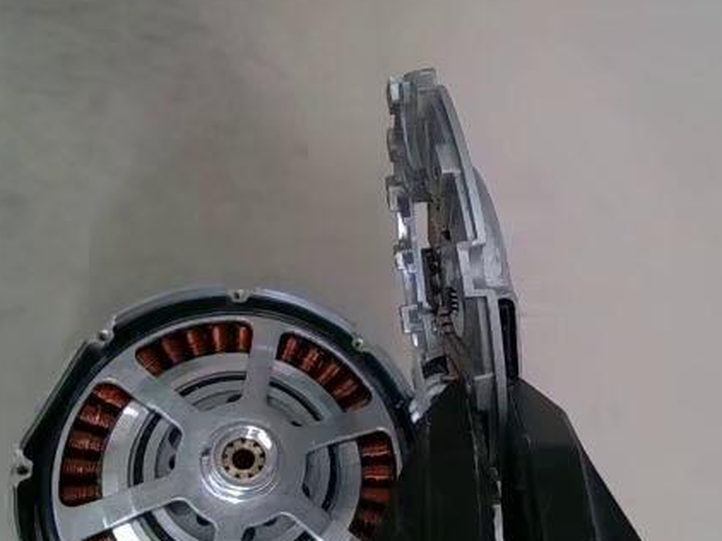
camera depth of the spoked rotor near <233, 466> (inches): 5.6
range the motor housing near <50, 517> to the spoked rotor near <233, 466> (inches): 1.5
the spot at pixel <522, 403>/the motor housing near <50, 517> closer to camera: spot at pixel <522, 403>
